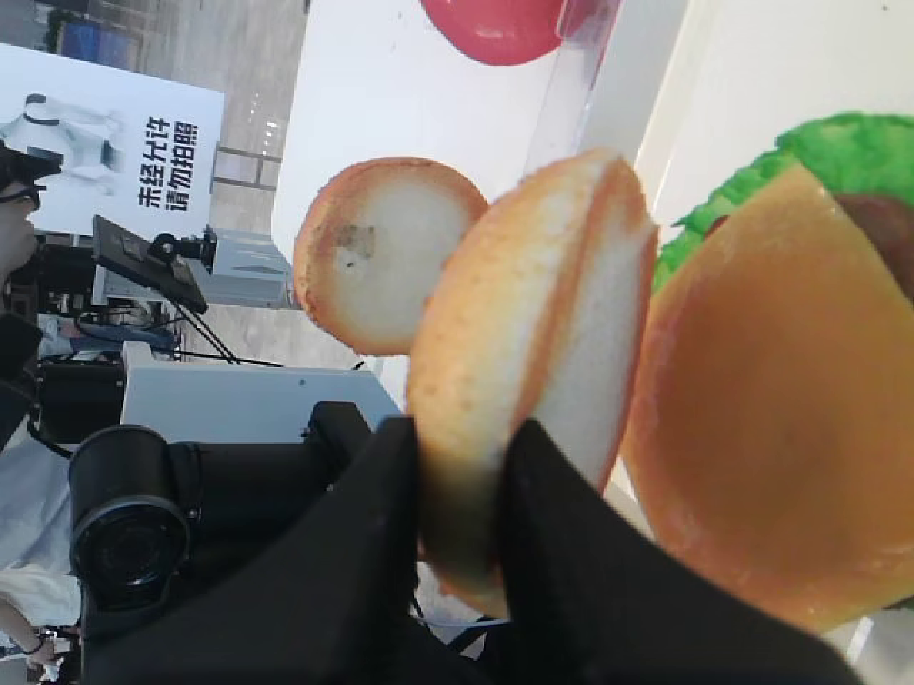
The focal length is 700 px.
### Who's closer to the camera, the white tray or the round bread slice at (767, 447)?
round bread slice

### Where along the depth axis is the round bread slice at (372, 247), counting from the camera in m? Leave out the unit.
0.304

